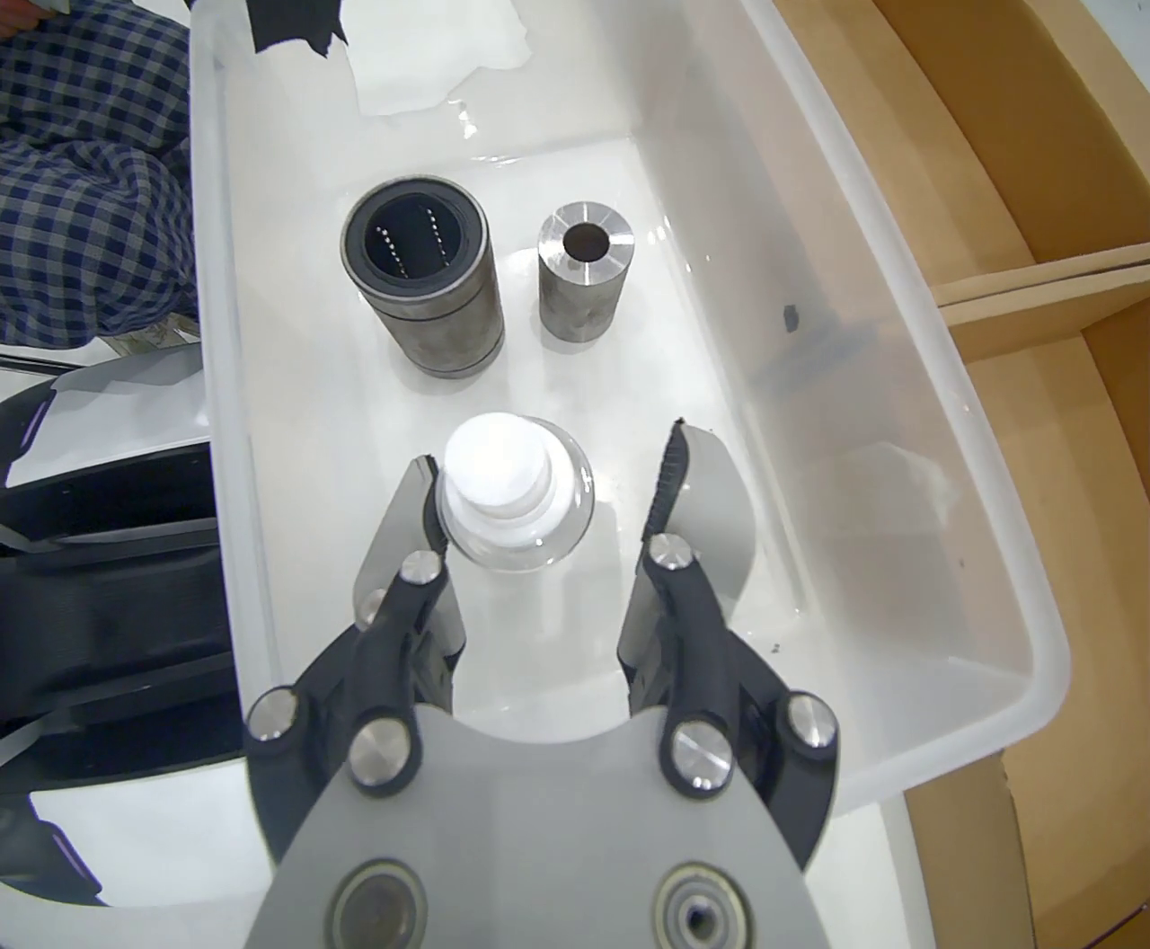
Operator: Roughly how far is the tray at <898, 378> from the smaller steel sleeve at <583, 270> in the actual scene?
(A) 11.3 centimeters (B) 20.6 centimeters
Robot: (A)
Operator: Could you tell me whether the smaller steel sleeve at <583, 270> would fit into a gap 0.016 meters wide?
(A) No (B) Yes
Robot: (A)
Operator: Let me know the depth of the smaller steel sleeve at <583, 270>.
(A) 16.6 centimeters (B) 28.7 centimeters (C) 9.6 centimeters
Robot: (A)
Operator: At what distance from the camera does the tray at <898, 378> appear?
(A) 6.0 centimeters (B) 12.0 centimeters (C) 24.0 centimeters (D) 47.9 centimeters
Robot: (B)
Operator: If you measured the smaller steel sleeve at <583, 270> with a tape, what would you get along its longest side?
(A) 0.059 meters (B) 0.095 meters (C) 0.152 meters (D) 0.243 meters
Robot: (A)
